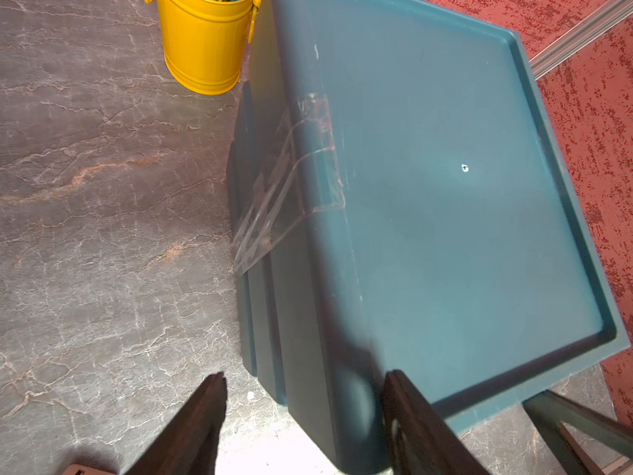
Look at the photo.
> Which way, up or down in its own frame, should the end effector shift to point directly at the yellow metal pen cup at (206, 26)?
Up
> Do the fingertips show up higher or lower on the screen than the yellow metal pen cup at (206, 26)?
Lower
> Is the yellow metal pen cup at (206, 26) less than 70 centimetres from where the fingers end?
Yes
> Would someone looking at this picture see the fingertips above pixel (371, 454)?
Yes
